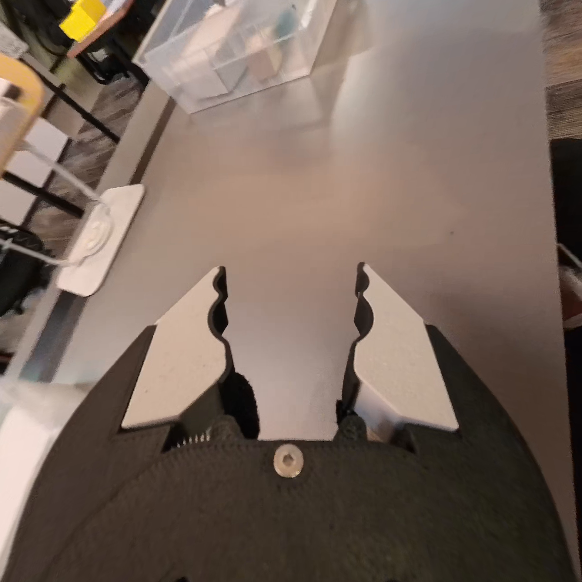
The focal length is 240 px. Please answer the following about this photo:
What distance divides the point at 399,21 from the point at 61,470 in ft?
1.586

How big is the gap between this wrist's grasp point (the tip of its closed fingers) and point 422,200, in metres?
0.146

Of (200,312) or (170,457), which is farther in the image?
(200,312)

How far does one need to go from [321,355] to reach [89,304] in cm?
41.5

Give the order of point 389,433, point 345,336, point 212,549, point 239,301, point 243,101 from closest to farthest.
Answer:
point 212,549
point 389,433
point 345,336
point 239,301
point 243,101

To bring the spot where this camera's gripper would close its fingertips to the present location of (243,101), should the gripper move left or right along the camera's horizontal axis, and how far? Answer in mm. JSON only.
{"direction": "left", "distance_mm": 79}

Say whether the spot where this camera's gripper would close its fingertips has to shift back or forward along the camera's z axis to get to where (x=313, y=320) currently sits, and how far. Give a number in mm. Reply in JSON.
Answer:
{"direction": "forward", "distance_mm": 71}

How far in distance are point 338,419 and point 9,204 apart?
4.902 m

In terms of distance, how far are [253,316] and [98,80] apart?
359.3cm

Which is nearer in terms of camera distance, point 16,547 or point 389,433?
point 16,547

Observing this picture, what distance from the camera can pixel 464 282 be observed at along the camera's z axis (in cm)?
18.0

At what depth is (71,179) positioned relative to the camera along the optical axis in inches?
16.98

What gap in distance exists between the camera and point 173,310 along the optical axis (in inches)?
3.77

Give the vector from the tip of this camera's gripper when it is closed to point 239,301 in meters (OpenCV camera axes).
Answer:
(-0.057, 0.027, 0.117)

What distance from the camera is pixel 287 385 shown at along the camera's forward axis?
21.4cm

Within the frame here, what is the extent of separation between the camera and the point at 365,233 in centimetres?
22.8

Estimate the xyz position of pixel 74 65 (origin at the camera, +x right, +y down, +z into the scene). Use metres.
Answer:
(-3.824, -3.979, 4.305)

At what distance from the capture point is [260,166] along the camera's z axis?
329mm

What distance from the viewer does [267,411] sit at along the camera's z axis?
0.703ft

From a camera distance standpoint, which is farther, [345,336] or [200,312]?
[345,336]

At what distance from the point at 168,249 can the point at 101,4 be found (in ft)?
8.771

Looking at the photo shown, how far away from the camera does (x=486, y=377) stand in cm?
15.7

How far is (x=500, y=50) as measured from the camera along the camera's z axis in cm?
22.8

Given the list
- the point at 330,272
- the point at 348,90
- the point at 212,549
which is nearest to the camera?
the point at 212,549

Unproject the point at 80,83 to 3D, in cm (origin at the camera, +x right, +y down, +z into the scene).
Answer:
(-355.6, -350.5, 411.8)

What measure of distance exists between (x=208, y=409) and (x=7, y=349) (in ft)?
11.371

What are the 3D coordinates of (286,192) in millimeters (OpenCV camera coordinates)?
(-5, -118, 292)
